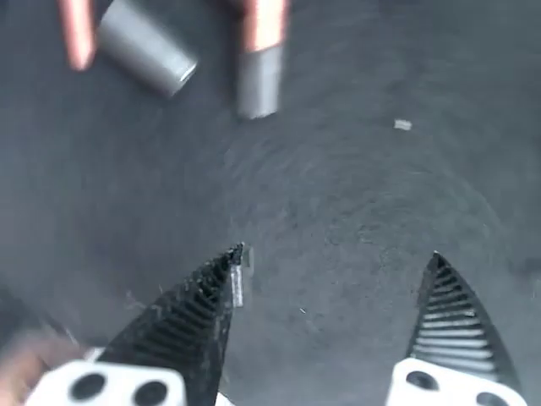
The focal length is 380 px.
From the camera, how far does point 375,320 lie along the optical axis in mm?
240

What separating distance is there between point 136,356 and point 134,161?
0.129 meters

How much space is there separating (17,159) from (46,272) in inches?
3.02

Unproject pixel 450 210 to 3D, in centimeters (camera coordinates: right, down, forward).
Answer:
(9.4, 0.7, 19.7)

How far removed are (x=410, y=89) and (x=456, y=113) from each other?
24 millimetres

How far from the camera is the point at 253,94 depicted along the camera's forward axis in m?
0.172

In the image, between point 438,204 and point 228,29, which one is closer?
point 228,29

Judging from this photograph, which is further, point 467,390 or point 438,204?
point 438,204

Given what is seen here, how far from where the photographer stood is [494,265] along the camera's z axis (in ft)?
0.699

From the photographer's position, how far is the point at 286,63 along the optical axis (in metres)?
0.166

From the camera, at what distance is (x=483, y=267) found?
0.215 m

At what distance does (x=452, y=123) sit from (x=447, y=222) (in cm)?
5.4

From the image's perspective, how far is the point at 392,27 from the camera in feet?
0.514

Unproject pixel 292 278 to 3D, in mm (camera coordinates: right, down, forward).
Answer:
(15, 48, 227)

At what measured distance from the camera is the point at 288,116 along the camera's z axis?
0.178m

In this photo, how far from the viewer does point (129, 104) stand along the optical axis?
17.9 cm

